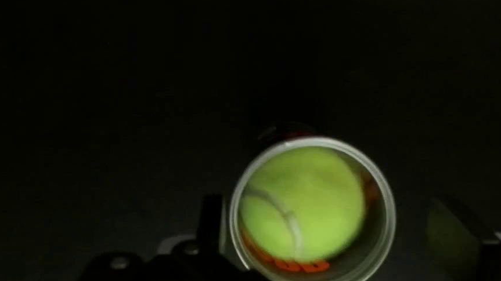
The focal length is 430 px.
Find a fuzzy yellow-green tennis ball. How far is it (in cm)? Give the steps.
Position in the image: (301, 207)
Edge pixels: (261, 247), (347, 164)
Size in the image = √((347 - 261)² + (247 - 164)²) = 120 px
Physical size ≈ 5.7 cm
Depth = focal length × physical size / size in the image = 430 × 5.7 / 120 = 20.4 cm
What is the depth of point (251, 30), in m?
0.393
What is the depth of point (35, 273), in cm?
43.8
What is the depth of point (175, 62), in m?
0.400
